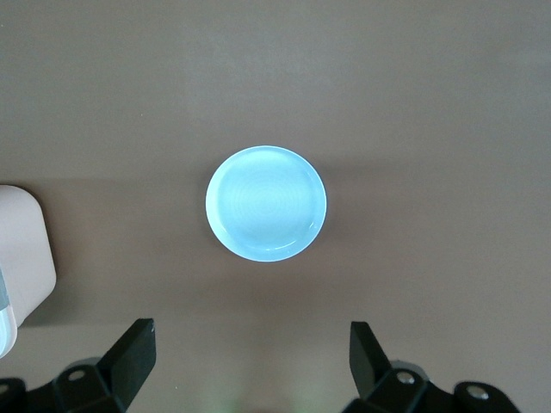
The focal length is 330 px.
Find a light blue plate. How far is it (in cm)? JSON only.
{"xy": [267, 201], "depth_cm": 52.4}
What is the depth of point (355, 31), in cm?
46.3
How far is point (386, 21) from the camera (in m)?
0.460
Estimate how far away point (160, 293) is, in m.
0.569
